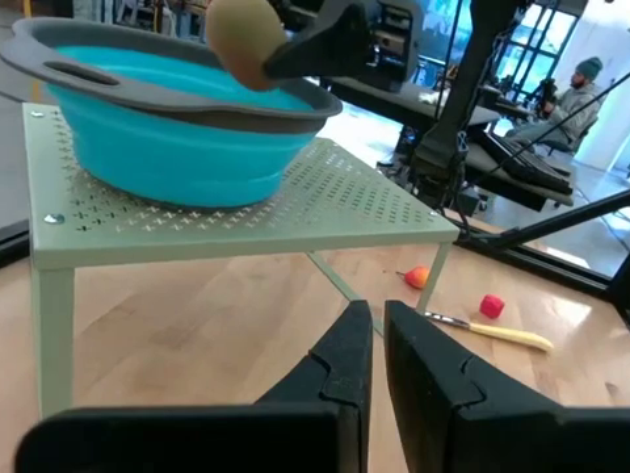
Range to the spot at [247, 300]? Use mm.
Approximately 459 mm

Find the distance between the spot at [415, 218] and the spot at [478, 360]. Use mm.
Approximately 307 mm

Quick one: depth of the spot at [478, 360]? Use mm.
Approximately 71 mm

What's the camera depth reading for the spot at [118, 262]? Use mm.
Approximately 227 mm

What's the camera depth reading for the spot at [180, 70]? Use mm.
Approximately 361 mm

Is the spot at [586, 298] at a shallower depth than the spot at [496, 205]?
Yes

